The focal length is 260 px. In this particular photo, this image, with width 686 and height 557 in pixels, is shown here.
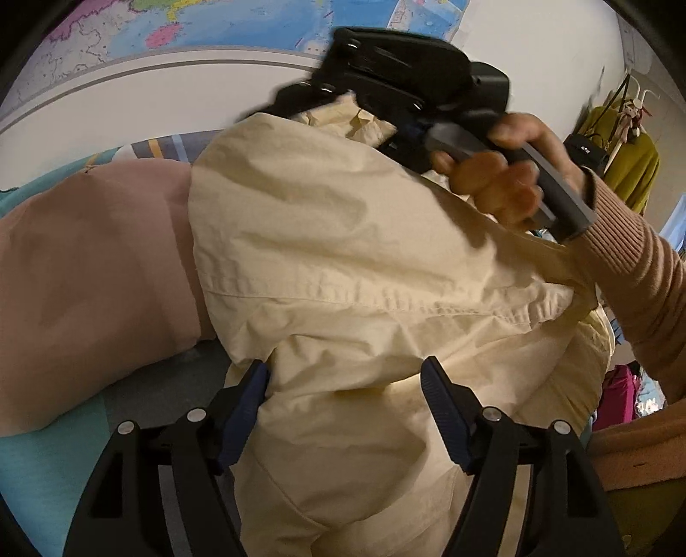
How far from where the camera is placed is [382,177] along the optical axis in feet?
0.396

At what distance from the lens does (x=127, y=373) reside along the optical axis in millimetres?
98

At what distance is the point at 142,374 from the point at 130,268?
0.203 ft

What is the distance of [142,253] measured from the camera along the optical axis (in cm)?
10.6

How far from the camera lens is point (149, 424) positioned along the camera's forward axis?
3.93 inches

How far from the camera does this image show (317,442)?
0.316ft

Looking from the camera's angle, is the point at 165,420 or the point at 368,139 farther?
the point at 368,139

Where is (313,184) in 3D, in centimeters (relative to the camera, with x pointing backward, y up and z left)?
(-11.1, 4.8, 1.4)

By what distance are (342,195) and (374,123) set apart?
0.280 metres

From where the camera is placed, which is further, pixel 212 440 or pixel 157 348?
pixel 157 348

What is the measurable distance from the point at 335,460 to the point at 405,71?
0.637 feet

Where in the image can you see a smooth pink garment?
(94,279)

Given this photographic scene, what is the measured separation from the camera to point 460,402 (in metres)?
0.079

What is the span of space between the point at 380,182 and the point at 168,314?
120 mm

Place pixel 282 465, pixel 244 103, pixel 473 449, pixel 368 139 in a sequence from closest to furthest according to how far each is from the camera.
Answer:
pixel 473 449 → pixel 282 465 → pixel 244 103 → pixel 368 139

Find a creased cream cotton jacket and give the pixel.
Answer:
[343, 266]

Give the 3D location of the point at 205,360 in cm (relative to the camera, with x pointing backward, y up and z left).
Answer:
(-13.4, -3.9, 8.0)

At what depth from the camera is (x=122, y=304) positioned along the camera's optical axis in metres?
0.090

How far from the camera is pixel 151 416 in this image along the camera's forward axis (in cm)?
10.3
